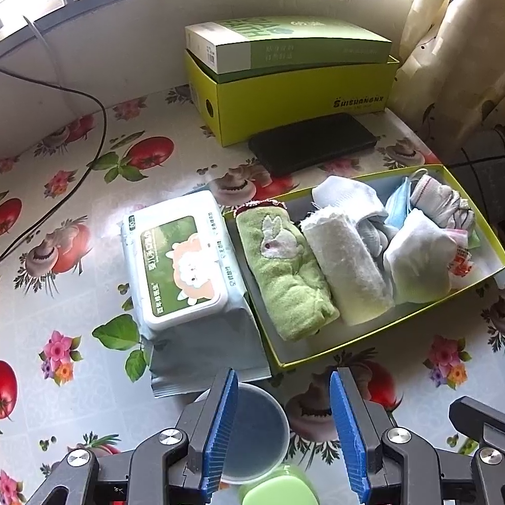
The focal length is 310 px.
> Which lies at the greater depth: the blue mask located at 397,205 or the round lidded tub located at 255,431?
The blue mask is farther.
> Along its longest axis, how long is the rolled green rabbit towel located at 285,269, in m?
Best guess, 0.109 metres.
> Between the rolled green rabbit towel located at 285,269 and the green case located at 280,503, which is nearer the lens?
The green case is closer to the camera.
> Depth of the rolled white towel located at 352,266 from the viewer, in m?
I'd estimate 0.252 metres.
